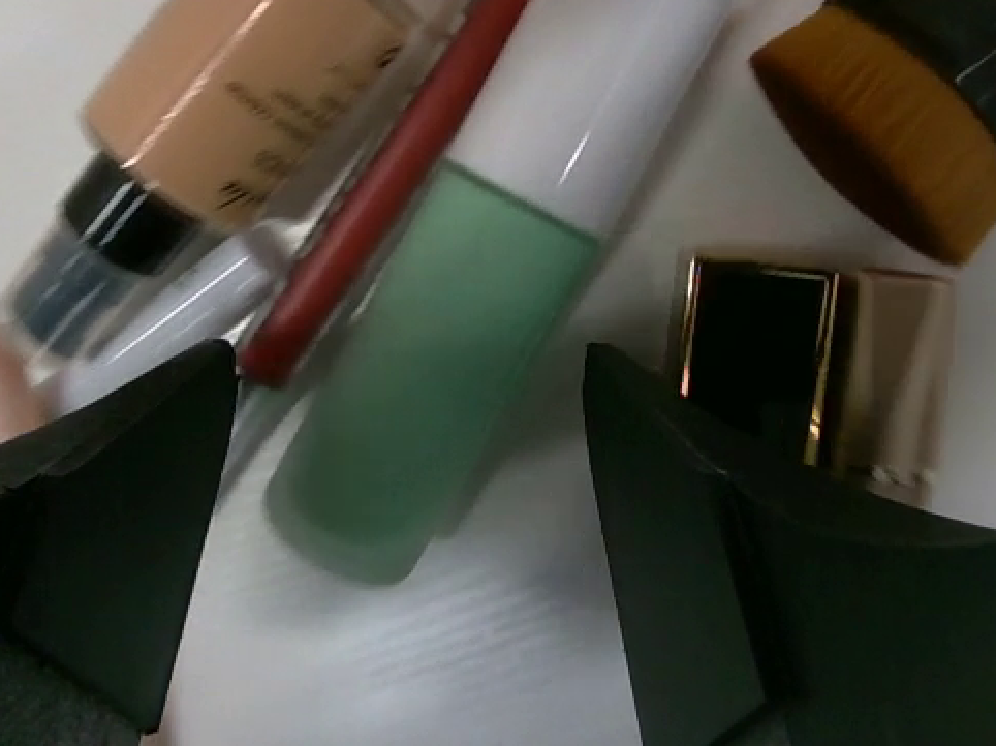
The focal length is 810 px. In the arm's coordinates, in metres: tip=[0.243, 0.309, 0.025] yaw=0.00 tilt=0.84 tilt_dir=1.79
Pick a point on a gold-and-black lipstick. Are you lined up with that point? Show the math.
Gold-and-black lipstick: at (802, 350)
Going straight down, the gripper lands at: (405, 364)
Error right in the image ≈ 0.067 m
Error up in the image ≈ 0.006 m
Image right, in the arm's axes = (cos(yaw), sin(yaw)) = (cos(0.00), sin(0.00)) = (1.000, 0.000)
Image up, in the arm's axes = (-sin(yaw), cos(yaw)) = (0.000, 1.000)
Move = error right * image right + error up * image up = 0.067 * (1.000, 0.000) + 0.006 * (0.000, 1.000) = (0.067, 0.006) m
Target = tip + move = (0.243, 0.309) + (0.067, 0.006) = (0.310, 0.315) m
Length of the move = sqrt(0.067^2 + 0.006^2) = 0.067 m
Lined up (within 0.02 m)? 0.067 >= 0.02, so no
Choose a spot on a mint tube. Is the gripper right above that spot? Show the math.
Mint tube: at (472, 360)
Going straight down, the gripper lands at: (405, 364)
Error right in the image ≈ 0.015 m
Error up in the image ≈ 0.003 m
Image right, in the arm's axes = (cos(yaw), sin(yaw)) = (cos(0.00), sin(0.00)) = (1.000, 0.000)
Image up, in the arm's axes = (-sin(yaw), cos(yaw)) = (0.000, 1.000)
Move = error right * image right + error up * image up = 0.015 * (1.000, 0.000) + 0.003 * (0.000, 1.000) = (0.015, 0.003) m
Target = tip + move = (0.243, 0.309) + (0.015, 0.003) = (0.258, 0.312) m
Length of the move = sqrt(0.015^2 + 0.003^2) = 0.015 m
Lined up (within 0.02 m)? 0.015 < 0.02, so yes
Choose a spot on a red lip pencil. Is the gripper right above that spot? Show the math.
Red lip pencil: at (389, 176)
Going straight down, the gripper lands at: (405, 364)
Error right in the image ≈ -0.004 m
Error up in the image ≈ 0.034 m
Image right, in the arm's axes = (cos(yaw), sin(yaw)) = (cos(0.00), sin(0.00)) = (1.000, 0.000)
Image up, in the arm's axes = (-sin(yaw), cos(yaw)) = (0.000, 1.000)
Move = error right * image right + error up * image up = -0.004 * (1.000, 0.000) + 0.034 * (0.000, 1.000) = (-0.004, 0.034) m
Target = tip + move = (0.243, 0.309) + (-0.004, 0.034) = (0.239, 0.343) m
Length of the move = sqrt((-0.004)^2 + 0.034^2) = 0.034 m
Lined up (within 0.02 m)? 0.034 >= 0.02, so no
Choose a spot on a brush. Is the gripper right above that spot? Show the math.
Brush: at (937, 94)
Going straight down, the gripper lands at: (405, 364)
Error right in the image ≈ 0.085 m
Error up in the image ≈ 0.046 m
Image right, in the arm's axes = (cos(yaw), sin(yaw)) = (cos(0.00), sin(0.00)) = (1.000, 0.000)
Image up, in the arm's axes = (-sin(yaw), cos(yaw)) = (0.000, 1.000)
Move = error right * image right + error up * image up = 0.085 * (1.000, 0.000) + 0.046 * (0.000, 1.000) = (0.085, 0.046) m
Target = tip + move = (0.243, 0.309) + (0.085, 0.046) = (0.328, 0.355) m
Length of the move = sqrt(0.085^2 + 0.046^2) = 0.097 m
Lined up (within 0.02 m)? 0.097 >= 0.02, so no
